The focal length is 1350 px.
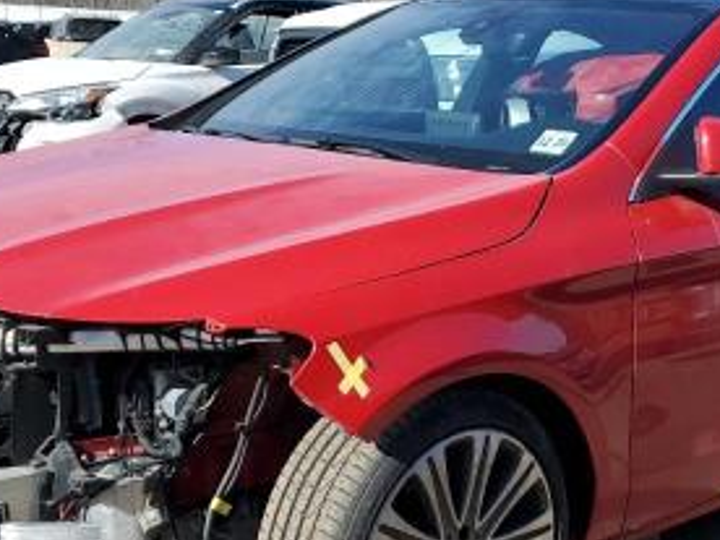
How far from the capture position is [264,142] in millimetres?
3820

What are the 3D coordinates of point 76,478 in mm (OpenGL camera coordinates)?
(-551, -408, -2638)

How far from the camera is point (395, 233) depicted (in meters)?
2.92

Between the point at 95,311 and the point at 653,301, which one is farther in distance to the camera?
the point at 653,301

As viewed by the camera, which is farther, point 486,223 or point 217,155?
point 217,155

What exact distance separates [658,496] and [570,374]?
1.87ft

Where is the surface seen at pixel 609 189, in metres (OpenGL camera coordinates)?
(0.60, 0.20, -3.26)

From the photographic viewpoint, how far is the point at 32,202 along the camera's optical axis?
3247 mm

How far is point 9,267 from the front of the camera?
2826 mm

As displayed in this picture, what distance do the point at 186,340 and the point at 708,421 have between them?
59.4 inches

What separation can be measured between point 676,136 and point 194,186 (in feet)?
3.99

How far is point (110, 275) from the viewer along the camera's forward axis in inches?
108

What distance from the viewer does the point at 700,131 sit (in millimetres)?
3315

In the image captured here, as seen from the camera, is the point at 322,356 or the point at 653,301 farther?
the point at 653,301

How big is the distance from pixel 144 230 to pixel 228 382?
40cm

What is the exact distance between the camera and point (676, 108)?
3454 millimetres

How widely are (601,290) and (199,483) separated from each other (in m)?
1.04

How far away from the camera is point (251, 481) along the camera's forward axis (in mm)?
2940

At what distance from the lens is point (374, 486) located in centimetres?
279

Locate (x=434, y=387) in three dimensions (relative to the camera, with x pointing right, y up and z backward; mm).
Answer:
(157, -247, -2828)

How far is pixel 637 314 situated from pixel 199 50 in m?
8.12
